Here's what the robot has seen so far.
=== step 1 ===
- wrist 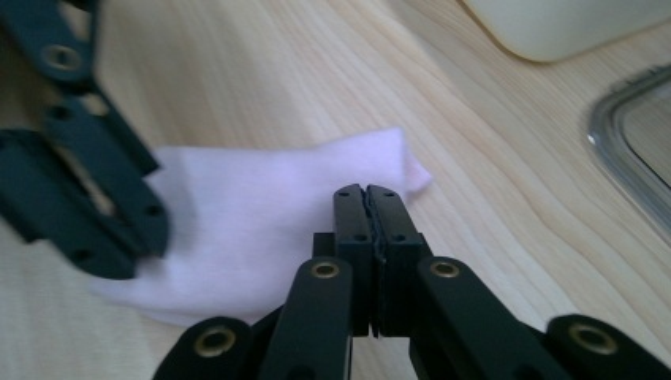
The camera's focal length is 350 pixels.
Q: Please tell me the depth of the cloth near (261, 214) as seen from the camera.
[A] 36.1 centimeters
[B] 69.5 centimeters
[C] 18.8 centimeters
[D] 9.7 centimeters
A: D
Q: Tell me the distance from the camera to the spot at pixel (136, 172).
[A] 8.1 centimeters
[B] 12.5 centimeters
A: A
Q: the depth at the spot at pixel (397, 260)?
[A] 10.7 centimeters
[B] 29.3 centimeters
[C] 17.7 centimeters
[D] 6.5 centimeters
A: D
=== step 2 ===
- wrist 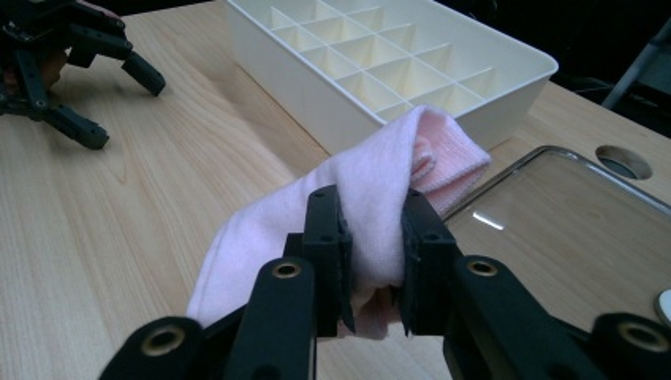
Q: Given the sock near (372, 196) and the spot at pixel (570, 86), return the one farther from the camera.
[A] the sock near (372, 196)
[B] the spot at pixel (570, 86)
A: B
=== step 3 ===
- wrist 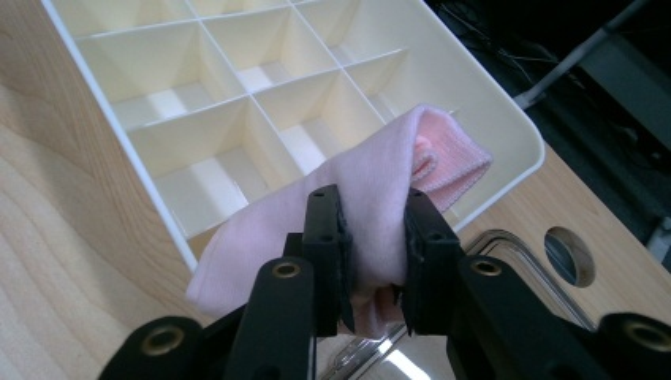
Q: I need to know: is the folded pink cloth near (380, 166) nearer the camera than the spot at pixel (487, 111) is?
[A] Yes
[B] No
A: A
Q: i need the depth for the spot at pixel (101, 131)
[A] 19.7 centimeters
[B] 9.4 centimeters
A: A
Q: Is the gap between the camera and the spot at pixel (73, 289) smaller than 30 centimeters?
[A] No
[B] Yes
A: B
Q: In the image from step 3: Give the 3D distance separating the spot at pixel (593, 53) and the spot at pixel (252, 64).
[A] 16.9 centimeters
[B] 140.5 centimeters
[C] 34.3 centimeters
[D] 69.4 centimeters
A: B
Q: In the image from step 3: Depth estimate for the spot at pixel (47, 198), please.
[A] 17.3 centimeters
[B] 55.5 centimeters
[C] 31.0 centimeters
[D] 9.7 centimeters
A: A
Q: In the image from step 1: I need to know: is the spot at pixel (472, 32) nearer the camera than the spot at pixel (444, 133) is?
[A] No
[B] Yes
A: A
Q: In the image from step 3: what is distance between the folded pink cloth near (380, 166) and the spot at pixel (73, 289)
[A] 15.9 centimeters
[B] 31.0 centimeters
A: A
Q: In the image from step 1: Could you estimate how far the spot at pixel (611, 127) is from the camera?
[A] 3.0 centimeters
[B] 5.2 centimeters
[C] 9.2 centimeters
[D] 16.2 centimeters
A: D
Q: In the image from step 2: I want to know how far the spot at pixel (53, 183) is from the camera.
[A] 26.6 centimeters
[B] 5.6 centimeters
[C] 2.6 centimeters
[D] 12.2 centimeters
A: A
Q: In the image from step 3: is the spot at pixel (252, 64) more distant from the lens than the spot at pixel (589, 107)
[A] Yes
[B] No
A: B
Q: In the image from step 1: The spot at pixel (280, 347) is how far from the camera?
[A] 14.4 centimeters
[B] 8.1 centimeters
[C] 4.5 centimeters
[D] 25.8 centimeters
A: C
